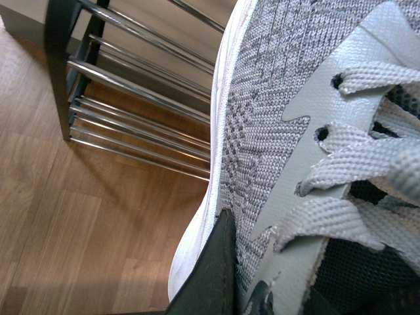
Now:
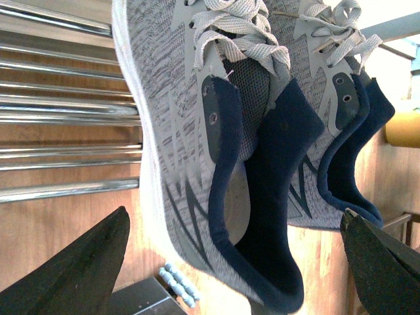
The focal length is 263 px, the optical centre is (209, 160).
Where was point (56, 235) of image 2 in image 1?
[138, 240]
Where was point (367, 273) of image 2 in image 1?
on the gripper
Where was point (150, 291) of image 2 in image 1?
out of view
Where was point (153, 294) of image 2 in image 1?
out of view
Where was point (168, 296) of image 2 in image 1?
out of view
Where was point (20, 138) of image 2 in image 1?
[142, 153]
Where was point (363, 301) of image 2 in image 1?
on the gripper
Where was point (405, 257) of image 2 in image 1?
on the gripper
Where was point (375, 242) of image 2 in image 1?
on the gripper
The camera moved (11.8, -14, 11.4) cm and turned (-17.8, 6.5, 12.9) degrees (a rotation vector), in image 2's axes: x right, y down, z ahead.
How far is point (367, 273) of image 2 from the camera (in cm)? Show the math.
Match in image 1: it moves with the camera, so can't triangulate
Estimated depth ≈ 8.5 cm
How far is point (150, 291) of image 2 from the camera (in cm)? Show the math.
Match in image 1: out of view, so can't triangulate
Estimated depth ≈ 70.0 cm
